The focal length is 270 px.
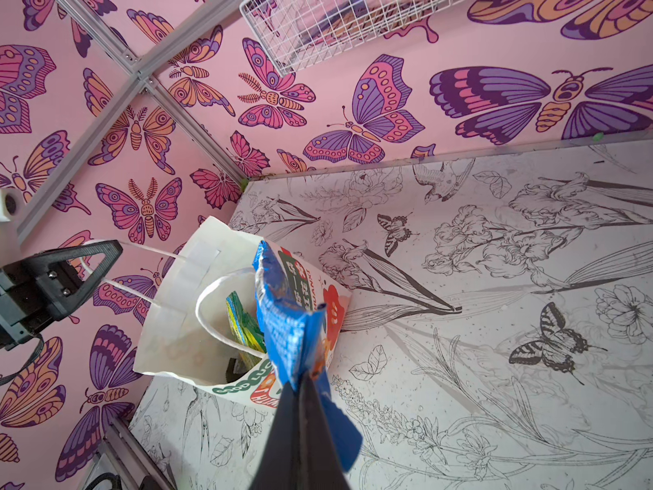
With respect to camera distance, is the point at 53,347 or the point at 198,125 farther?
the point at 198,125

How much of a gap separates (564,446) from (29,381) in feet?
2.94

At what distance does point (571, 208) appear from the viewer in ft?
1.44

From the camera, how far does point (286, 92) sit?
0.59m

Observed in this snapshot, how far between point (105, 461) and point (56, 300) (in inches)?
23.64

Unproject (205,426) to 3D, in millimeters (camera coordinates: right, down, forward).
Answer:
(-245, 338, 535)

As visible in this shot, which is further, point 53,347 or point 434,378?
point 53,347

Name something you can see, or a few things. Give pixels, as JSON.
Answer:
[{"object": "cord handle", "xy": [149, 250]}]

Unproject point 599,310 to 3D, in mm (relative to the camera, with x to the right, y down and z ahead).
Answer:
(323, 72, 373)

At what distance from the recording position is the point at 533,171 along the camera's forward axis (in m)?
0.49

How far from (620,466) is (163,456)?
0.70 meters

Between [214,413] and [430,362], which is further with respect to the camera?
[214,413]

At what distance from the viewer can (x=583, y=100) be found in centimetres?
45.6

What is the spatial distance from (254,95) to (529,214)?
1.908 feet

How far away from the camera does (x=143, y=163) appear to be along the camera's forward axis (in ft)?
2.22

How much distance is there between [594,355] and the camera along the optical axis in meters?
0.36

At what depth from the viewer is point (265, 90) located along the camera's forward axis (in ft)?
1.98

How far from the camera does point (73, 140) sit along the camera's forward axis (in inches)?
21.69
